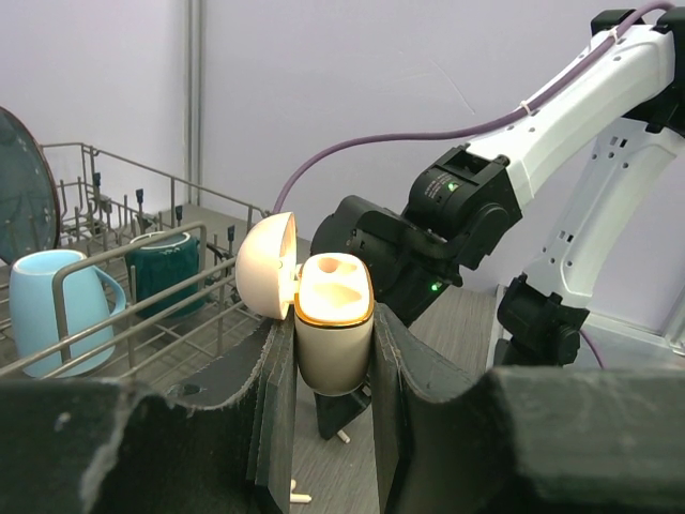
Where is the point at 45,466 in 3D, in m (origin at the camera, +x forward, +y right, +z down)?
(0.030, -0.021, 0.015)

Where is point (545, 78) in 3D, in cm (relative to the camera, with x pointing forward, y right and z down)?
(66.0, 32.0, -28.6)

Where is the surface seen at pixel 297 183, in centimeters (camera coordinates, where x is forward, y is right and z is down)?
(88.9, -9.8, -15.9)

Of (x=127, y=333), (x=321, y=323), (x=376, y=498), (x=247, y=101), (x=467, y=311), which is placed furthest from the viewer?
(x=247, y=101)

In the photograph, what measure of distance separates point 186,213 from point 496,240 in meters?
0.75

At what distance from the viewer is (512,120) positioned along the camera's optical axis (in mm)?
352

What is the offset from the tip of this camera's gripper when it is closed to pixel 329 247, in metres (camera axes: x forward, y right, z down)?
(0.168, -0.008, -0.027)

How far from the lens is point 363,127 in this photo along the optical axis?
799 millimetres

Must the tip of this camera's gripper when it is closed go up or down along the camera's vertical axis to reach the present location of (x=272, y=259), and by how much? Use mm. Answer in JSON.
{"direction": "up", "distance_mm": 18}

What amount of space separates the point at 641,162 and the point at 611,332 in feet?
1.37

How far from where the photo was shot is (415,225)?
360mm

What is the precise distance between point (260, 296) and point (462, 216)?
0.24 meters

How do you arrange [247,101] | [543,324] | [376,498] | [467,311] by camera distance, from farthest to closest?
[247,101], [467,311], [543,324], [376,498]

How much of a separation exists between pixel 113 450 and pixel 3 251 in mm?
678

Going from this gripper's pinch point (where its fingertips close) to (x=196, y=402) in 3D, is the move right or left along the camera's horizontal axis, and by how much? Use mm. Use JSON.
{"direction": "left", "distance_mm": 19}

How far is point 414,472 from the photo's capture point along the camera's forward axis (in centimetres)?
6.4

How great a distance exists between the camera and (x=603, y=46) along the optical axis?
350 mm

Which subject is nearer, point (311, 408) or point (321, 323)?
point (321, 323)

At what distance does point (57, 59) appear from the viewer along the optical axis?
652 millimetres

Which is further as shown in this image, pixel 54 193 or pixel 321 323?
pixel 54 193

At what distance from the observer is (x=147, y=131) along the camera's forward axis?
2.775 ft

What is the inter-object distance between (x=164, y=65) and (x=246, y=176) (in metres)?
0.27

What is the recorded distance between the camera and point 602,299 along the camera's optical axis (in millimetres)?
747

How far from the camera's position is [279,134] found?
34.43 inches

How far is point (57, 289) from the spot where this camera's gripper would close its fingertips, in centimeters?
20.7

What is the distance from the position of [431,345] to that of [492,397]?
1.944ft

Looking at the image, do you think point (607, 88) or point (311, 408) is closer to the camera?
point (607, 88)
